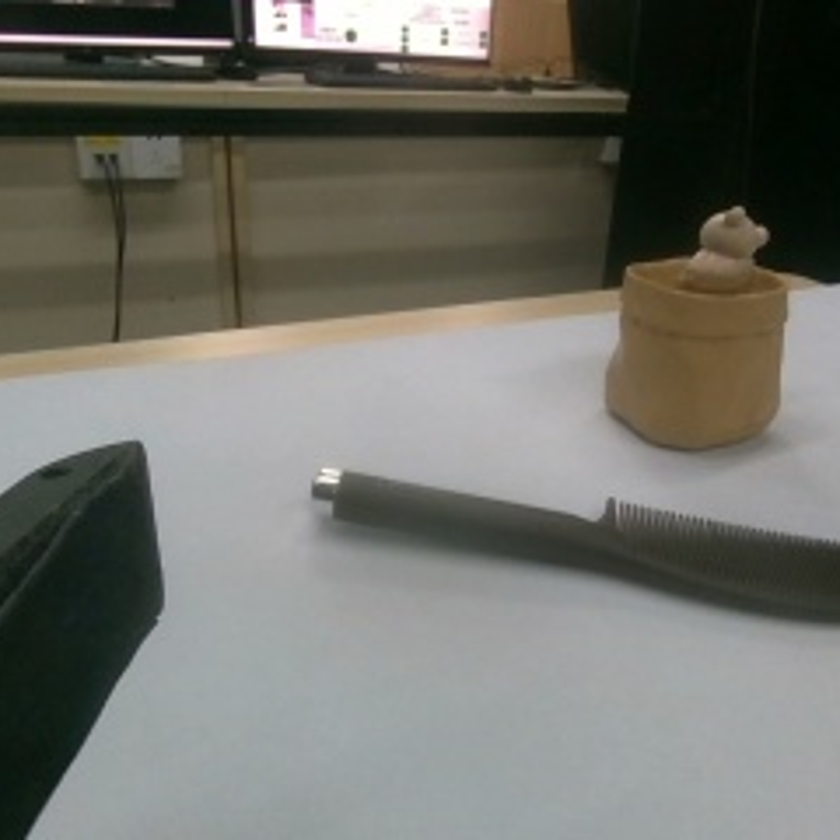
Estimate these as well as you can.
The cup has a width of 8 cm.
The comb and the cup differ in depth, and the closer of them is the comb.
